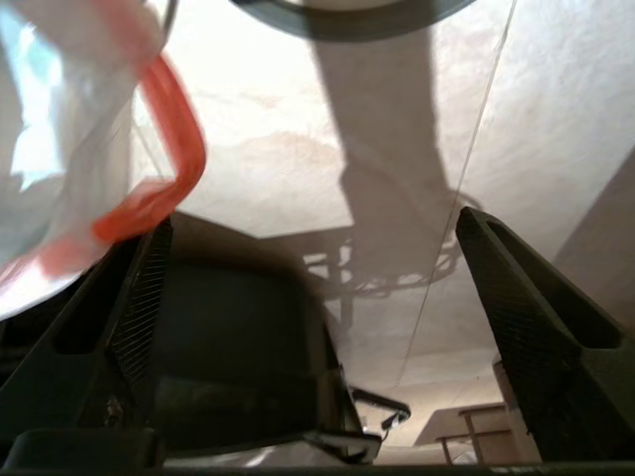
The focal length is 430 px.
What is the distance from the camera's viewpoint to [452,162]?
1.468ft

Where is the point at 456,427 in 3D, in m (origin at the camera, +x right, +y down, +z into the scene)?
(0.448, 0.620, 1.427)

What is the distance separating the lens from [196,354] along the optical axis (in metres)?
0.355

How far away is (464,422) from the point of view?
1.401 m

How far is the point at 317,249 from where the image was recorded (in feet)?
1.789

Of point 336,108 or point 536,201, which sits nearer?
point 336,108

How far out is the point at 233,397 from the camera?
348 millimetres

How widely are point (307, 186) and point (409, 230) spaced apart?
15.9 centimetres

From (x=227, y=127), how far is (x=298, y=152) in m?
0.072

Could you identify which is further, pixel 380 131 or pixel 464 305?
pixel 464 305

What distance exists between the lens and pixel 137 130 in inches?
13.86

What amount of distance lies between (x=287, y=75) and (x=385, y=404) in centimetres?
97.2

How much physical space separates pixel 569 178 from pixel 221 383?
16.79 inches

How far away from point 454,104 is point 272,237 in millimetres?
246

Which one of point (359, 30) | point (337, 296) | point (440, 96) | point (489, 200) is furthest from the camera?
point (337, 296)

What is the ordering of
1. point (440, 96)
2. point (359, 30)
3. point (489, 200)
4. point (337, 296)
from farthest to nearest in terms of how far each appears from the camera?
point (337, 296)
point (489, 200)
point (440, 96)
point (359, 30)

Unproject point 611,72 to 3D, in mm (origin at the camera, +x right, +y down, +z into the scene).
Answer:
(248, -141, 379)

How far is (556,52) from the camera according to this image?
13.98 inches

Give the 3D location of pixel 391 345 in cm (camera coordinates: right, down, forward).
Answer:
(13.9, 20.5, 82.8)

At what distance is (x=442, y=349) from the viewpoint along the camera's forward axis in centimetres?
87.1

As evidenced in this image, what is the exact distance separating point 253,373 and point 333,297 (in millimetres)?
291

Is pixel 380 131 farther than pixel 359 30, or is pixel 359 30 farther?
pixel 380 131

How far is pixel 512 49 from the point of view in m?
0.347
